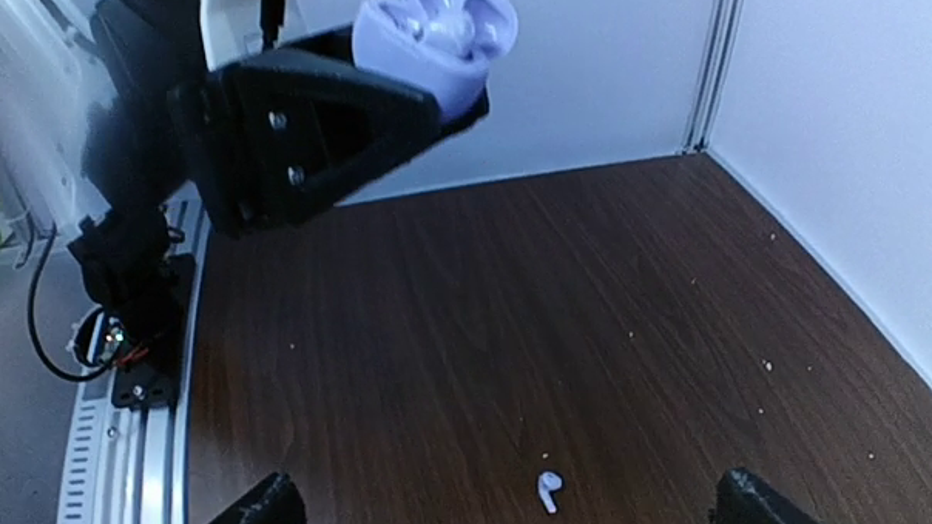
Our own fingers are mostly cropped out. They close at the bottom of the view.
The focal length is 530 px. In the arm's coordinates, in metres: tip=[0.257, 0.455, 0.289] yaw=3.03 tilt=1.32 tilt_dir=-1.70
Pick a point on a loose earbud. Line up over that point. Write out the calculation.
Loose earbud: pixel (548, 489)
Where the gripper would land: below the image
Gap right in the image ≈ 0.044 m
Gap up in the image ≈ 0.122 m
Image right, in the arm's axes = (cos(yaw), sin(yaw)) = (cos(3.03), sin(3.03)) = (-0.994, 0.111)
Image up, in the arm's axes = (-sin(yaw), cos(yaw)) = (-0.111, -0.994)
Move = gap right × image right + gap up × image up = 0.044 × (-0.994, 0.111) + 0.122 × (-0.111, -0.994) = (-0.057, -0.116) m
Target = tip + move = (0.257, 0.455) + (-0.057, -0.116) = (0.200, 0.339) m
Length of the move = √((-0.057)² + (-0.116)²) = 0.129 m
Lined up to begin with (within 0.02 m)? 0.129 ≥ 0.02, so no
